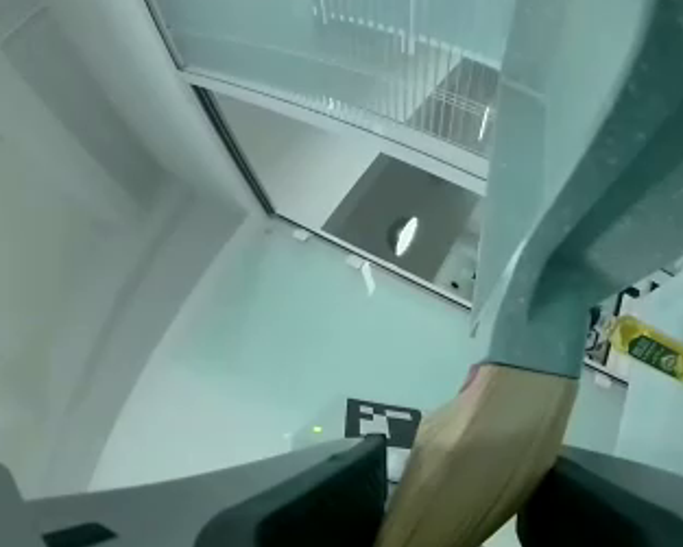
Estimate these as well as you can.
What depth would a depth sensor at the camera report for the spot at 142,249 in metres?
Around 2.17 m.

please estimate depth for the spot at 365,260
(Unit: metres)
Around 1.77 m.

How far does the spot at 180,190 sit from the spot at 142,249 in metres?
Around 0.45 m.

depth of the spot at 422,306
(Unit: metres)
Around 1.62 m.

